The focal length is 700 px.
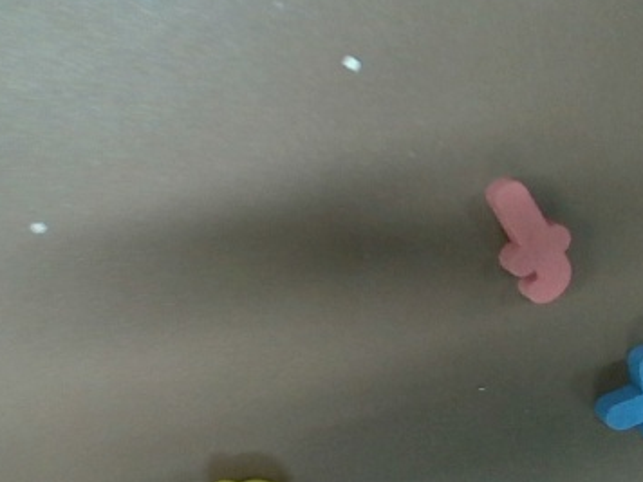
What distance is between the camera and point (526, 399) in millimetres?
199

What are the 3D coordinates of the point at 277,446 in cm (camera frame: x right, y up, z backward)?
(-1.2, -5.8, -19.2)

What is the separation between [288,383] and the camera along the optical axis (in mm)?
190

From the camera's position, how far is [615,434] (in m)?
0.204

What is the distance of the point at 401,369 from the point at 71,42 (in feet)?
0.392

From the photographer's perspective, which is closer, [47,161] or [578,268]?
[47,161]

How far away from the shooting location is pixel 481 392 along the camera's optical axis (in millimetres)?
197

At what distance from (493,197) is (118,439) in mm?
119

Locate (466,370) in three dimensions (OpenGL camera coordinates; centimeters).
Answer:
(4.0, -3.6, -19.6)

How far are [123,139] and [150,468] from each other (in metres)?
0.090

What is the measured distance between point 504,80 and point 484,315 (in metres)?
0.061

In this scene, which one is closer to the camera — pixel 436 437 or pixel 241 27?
pixel 241 27

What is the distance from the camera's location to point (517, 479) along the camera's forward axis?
8.00 inches

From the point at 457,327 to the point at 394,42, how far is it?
76 mm

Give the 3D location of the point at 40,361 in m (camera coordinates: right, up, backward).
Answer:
(-0.075, -0.032, -0.180)

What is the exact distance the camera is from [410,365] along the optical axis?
193 millimetres

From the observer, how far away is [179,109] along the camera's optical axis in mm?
175

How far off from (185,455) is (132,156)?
3.28 inches

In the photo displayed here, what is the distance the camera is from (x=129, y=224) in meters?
0.177

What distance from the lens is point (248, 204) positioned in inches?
7.11
